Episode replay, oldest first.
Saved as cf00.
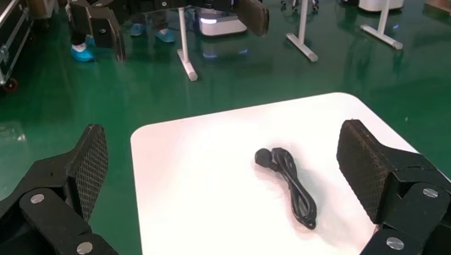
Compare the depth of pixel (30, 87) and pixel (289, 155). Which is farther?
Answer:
Pixel (30, 87).
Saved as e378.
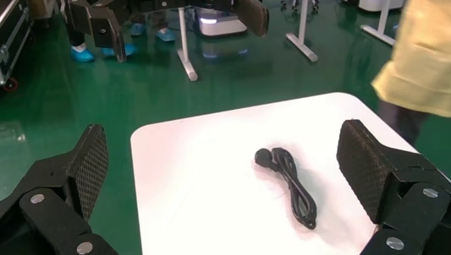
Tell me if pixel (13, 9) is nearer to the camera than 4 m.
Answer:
Yes.
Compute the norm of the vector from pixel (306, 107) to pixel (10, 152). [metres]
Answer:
About 1.73 m.
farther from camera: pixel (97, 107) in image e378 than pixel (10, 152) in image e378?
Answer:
Yes.
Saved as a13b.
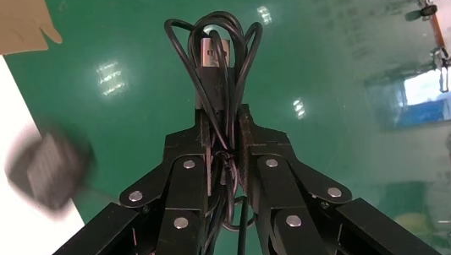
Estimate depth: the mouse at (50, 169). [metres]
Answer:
About 0.44 m.
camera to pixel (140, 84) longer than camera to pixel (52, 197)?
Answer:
Yes.
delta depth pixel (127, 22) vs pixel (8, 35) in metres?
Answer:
About 0.22 m.
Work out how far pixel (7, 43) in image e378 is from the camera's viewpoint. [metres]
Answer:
About 2.37 m.
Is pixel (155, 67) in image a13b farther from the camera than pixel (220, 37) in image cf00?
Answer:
No.
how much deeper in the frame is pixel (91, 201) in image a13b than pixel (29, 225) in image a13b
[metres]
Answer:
About 0.08 m.
